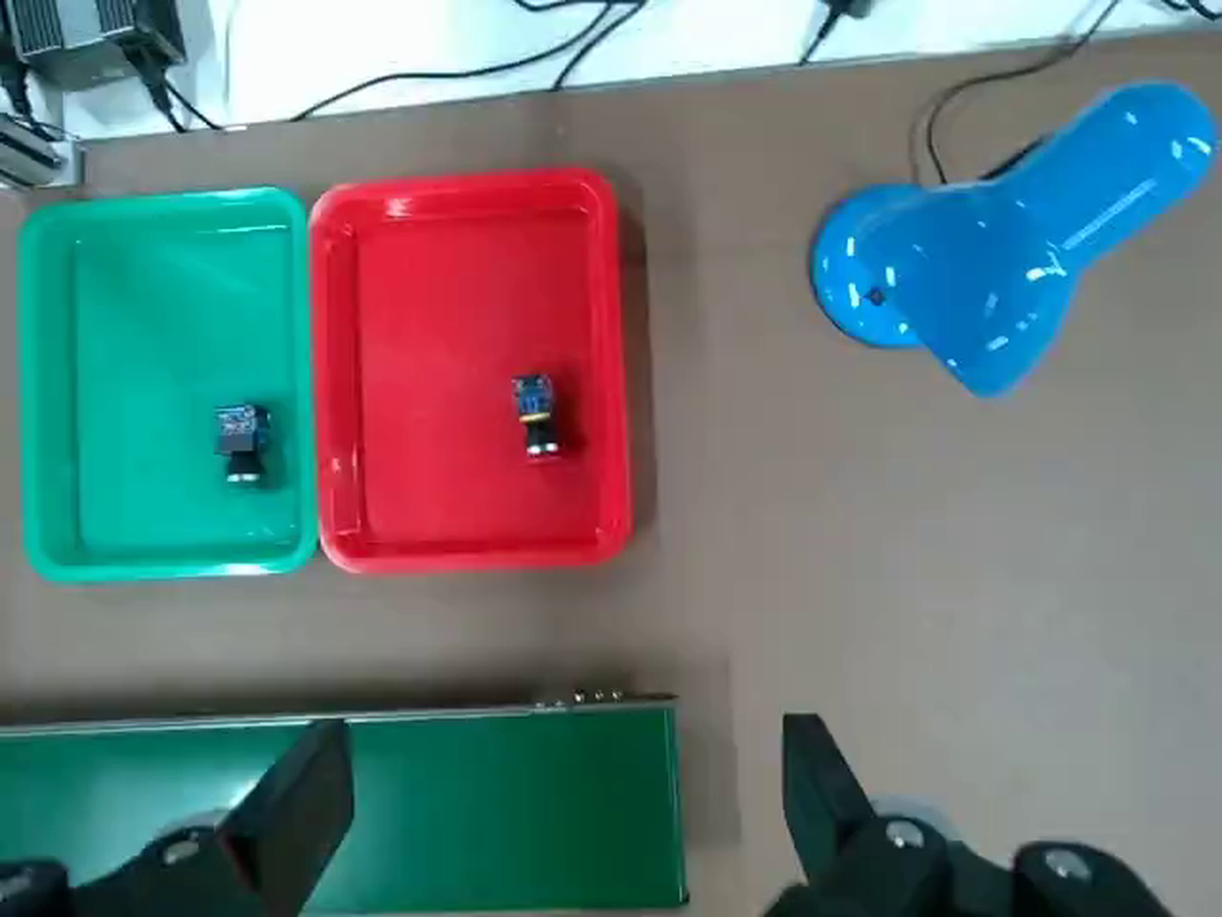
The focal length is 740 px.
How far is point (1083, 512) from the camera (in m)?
0.62
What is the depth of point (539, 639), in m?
0.64
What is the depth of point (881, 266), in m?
0.34
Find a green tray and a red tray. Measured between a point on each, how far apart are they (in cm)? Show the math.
Green tray: pixel (113, 247), depth ≈ 66.9 cm
Red tray: pixel (459, 247), depth ≈ 65.1 cm
Difference across the image ≈ 32.0 cm
Depth difference = 66.9 - 65.1 = 1.8 cm
Total distance = √(difference across the image² + depth difference²) = √(32.0² + 1.8²) = 32.1 cm
